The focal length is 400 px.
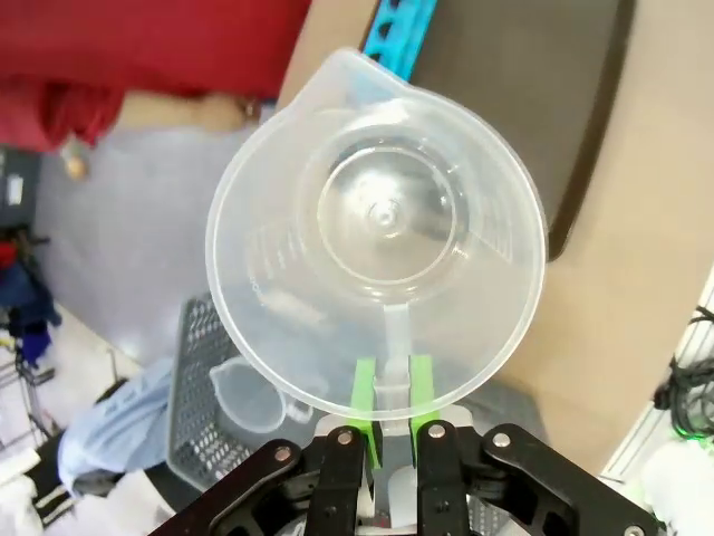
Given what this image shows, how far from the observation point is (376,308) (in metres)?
0.181

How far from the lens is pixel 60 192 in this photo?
190.2cm

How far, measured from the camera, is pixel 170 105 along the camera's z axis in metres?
0.515

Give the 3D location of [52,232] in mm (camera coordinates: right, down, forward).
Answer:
(-1898, -259, 1998)

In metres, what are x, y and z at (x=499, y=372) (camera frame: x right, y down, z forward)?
(0.176, 0.123, 0.481)

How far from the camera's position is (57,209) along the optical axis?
6.358ft

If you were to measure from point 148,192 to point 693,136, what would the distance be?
193.5 centimetres

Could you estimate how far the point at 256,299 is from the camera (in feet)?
0.424

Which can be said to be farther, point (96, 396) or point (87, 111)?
point (96, 396)

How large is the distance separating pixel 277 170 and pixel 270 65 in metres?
0.520

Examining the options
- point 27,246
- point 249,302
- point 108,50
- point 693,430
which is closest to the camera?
point 249,302

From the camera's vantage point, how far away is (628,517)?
61 mm

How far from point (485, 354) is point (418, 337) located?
0.132ft

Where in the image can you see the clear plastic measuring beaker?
(378, 223)

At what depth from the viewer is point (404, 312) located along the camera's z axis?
179mm

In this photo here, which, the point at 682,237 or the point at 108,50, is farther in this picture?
the point at 682,237

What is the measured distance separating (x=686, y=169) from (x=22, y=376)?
3.634 m

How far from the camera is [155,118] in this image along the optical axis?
51.6 cm
